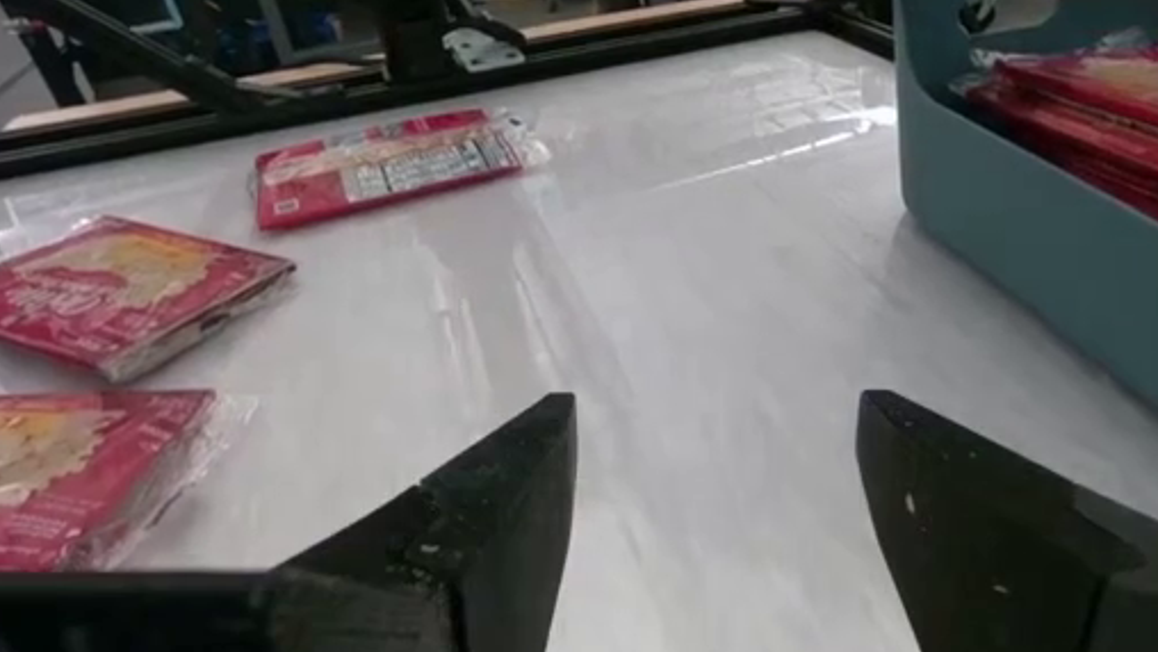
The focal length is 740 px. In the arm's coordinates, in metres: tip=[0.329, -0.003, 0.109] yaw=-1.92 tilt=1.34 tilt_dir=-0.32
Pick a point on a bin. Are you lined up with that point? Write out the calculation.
Bin: pixel (1052, 217)
Spot straight below the gripper: below the picture
Gap right in the picture ≈ 0.134 m
Gap up in the picture ≈ 0.164 m
Picture right, in the arm's axes = (cos(yaw), sin(yaw)) = (cos(-1.92), sin(-1.92)) = (-0.342, -0.940)
Picture up, in the arm's axes = (-sin(yaw), cos(yaw)) = (0.940, -0.342)
Move = gap right × picture right + gap up × picture up = 0.134 × (-0.342, -0.940) + 0.164 × (0.940, -0.342) = (0.108, -0.182) m
Target = tip + move = (0.329, -0.003) + (0.108, -0.182) = (0.437, -0.185) m
Distance to move = √(0.108² + (-0.182)²) = 0.212 m
Lined up (within 0.02 m)? 0.212 ≥ 0.02, so no
